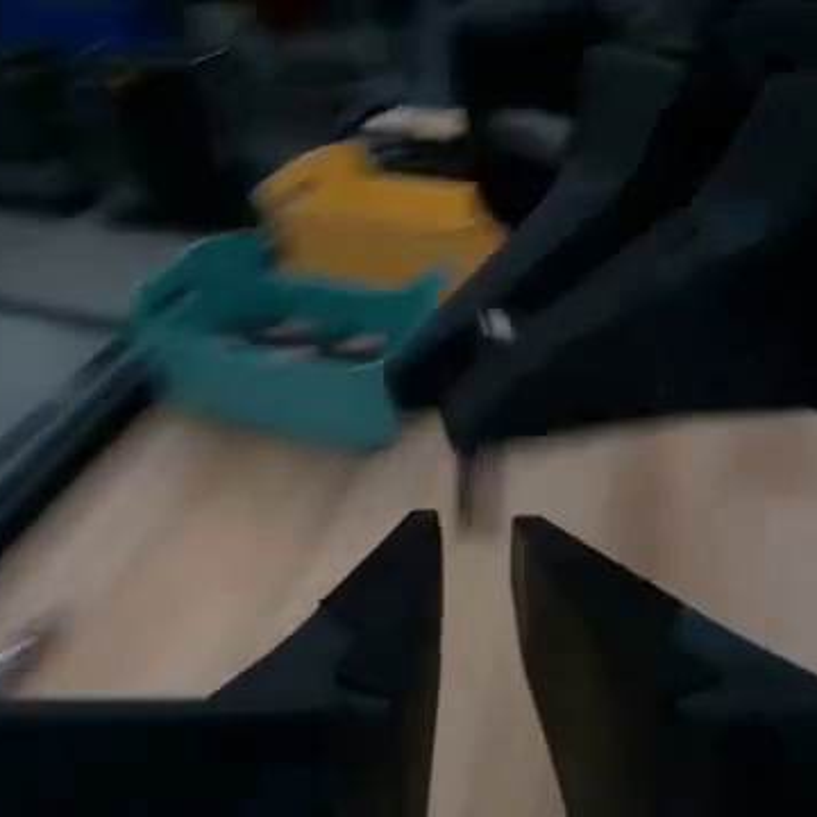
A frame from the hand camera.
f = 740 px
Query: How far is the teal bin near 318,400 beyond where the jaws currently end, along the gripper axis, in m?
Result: Approx. 0.227 metres.
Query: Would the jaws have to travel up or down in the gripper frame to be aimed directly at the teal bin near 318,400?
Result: The gripper should go down.
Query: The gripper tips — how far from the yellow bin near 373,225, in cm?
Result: 34.9 centimetres.
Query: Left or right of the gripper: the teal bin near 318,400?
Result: The answer is left.
